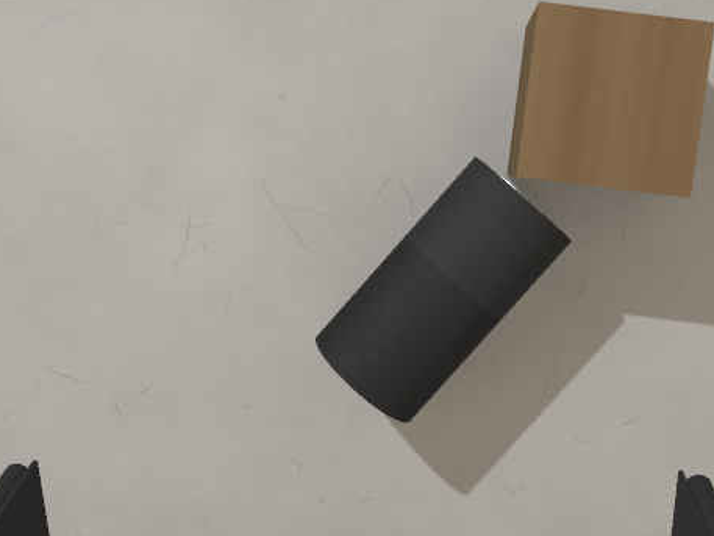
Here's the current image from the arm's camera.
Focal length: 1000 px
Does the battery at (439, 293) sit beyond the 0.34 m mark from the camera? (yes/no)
No
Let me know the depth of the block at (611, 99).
0.18 m
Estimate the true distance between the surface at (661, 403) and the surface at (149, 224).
0.12 m
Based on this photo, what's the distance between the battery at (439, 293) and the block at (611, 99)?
0.05 m
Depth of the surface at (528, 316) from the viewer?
0.22 m
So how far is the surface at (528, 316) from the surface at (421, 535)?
0.05 m
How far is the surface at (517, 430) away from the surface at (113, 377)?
0.09 m
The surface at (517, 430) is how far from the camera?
0.22 m
